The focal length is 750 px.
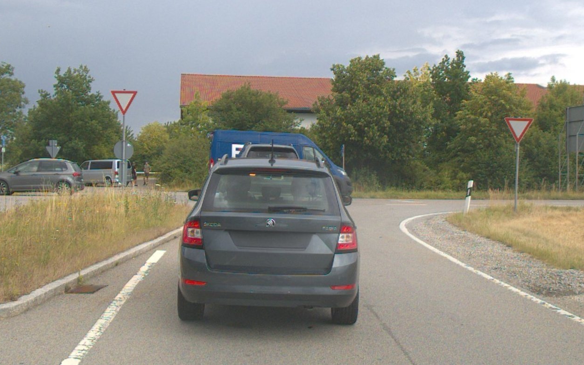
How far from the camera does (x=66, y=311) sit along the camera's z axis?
7502mm

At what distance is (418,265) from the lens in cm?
1115

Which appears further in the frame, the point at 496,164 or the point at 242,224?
the point at 496,164

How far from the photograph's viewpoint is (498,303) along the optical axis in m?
8.32

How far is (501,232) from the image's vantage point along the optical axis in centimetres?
1597

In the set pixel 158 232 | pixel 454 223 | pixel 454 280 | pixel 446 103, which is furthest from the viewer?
pixel 446 103

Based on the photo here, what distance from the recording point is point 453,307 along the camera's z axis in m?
8.01

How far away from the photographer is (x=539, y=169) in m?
47.5

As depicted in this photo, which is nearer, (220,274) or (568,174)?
(220,274)

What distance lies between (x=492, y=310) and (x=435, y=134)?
49187 millimetres

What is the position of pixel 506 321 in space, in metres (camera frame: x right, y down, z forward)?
(2.03, 1.26, 7.29)

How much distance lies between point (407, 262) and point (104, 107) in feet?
168

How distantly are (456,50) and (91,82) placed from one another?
2940cm

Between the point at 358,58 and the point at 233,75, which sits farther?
the point at 233,75

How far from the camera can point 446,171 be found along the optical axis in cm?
4677

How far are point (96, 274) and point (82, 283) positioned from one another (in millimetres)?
521

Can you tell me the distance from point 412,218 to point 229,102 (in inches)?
1359

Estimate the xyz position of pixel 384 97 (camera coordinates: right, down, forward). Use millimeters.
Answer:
(5630, -4899, 45751)

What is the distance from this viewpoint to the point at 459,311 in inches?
307

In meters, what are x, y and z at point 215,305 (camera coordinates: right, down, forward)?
(-0.62, 0.95, 6.10)

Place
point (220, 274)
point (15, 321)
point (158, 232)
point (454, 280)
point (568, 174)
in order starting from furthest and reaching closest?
point (568, 174) > point (158, 232) > point (454, 280) > point (15, 321) > point (220, 274)

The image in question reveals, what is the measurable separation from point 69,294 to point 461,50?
2034 inches

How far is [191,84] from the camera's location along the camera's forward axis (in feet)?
227
